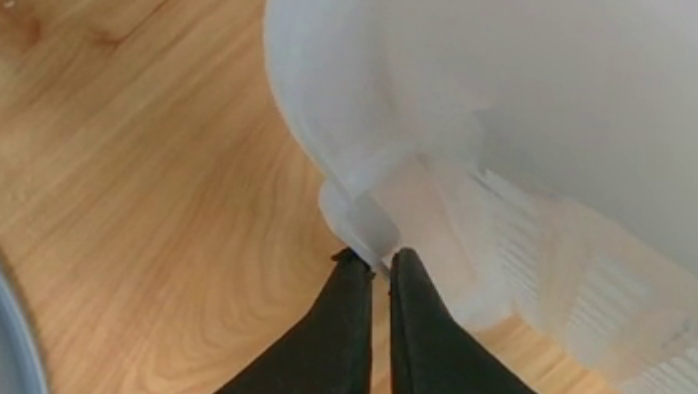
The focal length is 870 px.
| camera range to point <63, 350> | 27.0 cm |
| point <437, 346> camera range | 9.9 cm |
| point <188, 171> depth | 26.1 cm |
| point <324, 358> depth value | 9.5 cm |
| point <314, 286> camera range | 28.0 cm |
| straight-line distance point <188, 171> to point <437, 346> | 17.4 cm |
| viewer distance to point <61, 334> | 26.8 cm |
